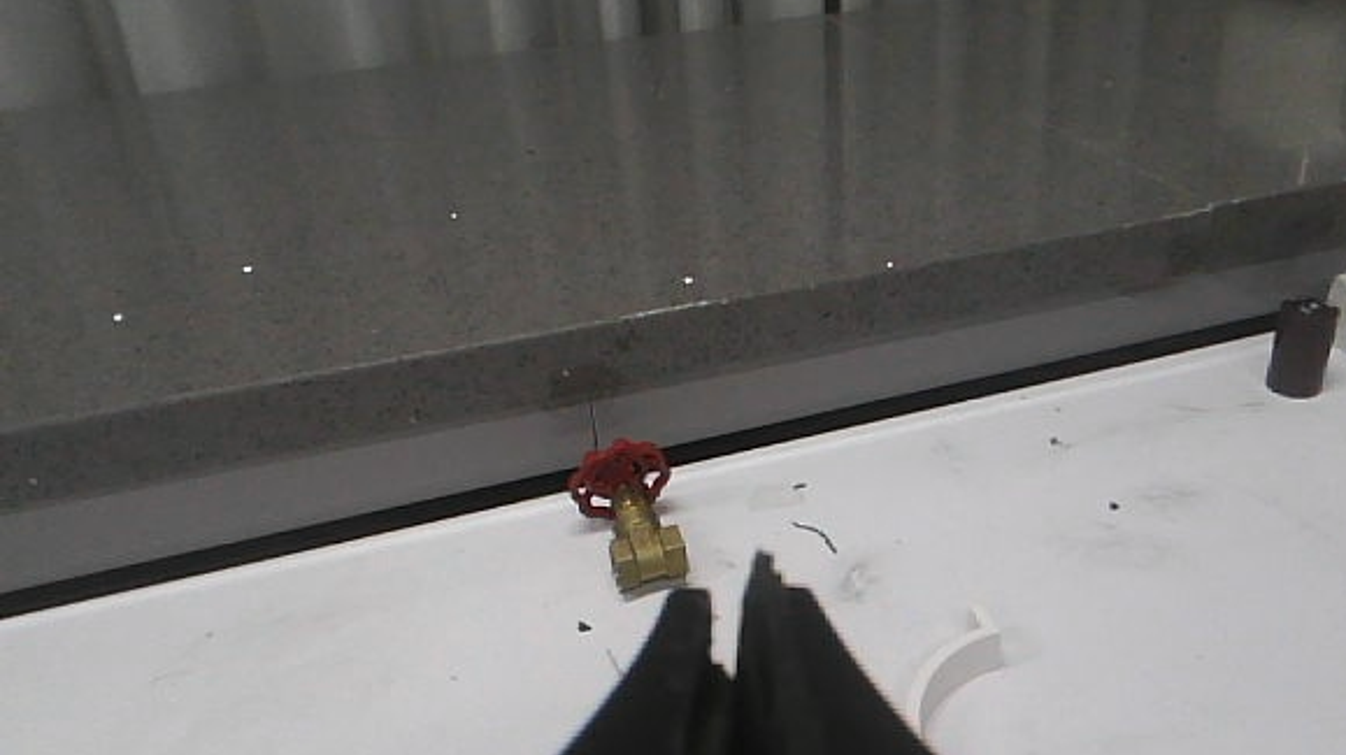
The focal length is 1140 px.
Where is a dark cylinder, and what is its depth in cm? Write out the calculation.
Location: (1305, 321)
Edge pixels: (1289, 397), (1313, 297)
Span in the image = √((1313 − 1289)² + (397 − 297)²) = 103 px
Physical span ≈ 5.8 cm
Distance from the camera = focal length × physical span / span in the image = 1140 × 5.8 / 103 = 64.2 cm
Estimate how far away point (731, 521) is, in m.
0.589
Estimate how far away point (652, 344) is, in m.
0.594
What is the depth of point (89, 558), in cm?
56.2
